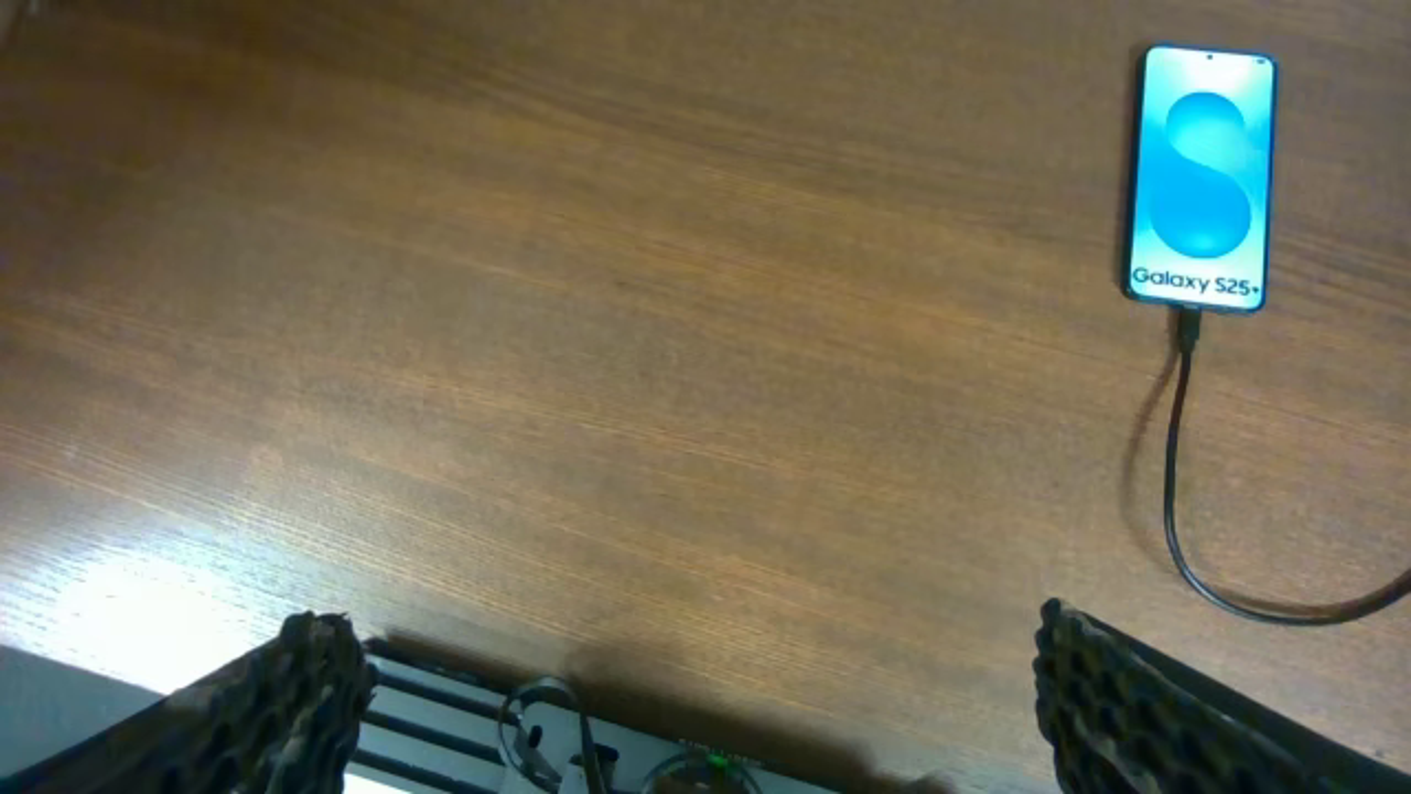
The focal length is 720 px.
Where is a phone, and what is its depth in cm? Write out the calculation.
Location: (1202, 168)
Opposite edges: (1134, 174), (1270, 183)
Span in the image = √((1270 − 1134)² + (183 − 174)²) = 136 px
Actual span ≈ 7.6 cm
Depth = focal length × actual span ÷ span in the image = 720 × 7.6 ÷ 136 = 40.2 cm
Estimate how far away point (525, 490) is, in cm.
40.4
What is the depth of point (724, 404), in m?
0.407
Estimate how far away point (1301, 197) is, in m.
0.413
